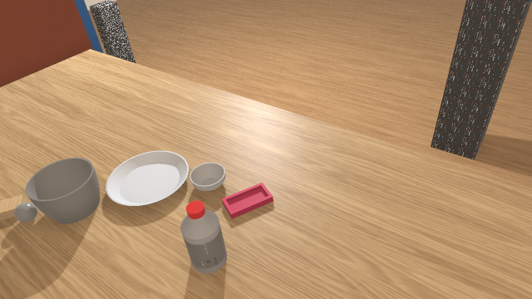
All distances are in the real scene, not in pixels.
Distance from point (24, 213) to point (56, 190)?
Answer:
8cm
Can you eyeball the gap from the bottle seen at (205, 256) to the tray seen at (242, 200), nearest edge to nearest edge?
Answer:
7cm
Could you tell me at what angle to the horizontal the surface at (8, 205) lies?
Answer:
1°
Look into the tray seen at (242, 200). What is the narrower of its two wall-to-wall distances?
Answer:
4cm
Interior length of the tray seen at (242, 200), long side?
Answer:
8cm
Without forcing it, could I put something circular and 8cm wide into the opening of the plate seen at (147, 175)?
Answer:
yep
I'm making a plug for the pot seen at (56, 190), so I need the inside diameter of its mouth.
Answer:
13cm
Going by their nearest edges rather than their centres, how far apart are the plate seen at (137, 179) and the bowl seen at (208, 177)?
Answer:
1cm
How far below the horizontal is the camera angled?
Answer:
38°
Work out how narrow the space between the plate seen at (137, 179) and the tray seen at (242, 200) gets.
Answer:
10cm
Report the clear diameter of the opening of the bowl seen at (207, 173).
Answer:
8cm
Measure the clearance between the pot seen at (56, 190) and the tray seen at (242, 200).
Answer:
27cm
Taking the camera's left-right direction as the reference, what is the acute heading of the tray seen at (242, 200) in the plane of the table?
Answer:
27°
